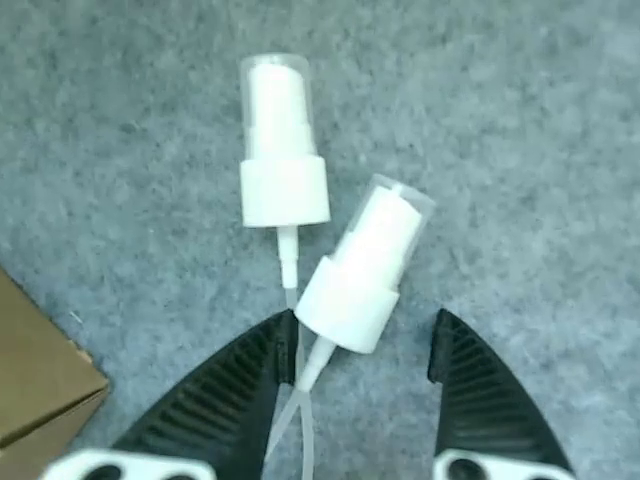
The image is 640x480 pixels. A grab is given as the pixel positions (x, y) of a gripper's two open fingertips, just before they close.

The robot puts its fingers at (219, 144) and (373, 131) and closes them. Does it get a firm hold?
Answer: Yes

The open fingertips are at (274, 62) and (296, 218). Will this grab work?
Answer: No

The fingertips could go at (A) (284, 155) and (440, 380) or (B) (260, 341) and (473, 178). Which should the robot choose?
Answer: B

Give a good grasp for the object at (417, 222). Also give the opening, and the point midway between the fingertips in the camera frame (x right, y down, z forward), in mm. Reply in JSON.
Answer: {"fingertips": [[338, 413], [398, 117]], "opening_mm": 81, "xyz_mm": [10, 8, 121]}

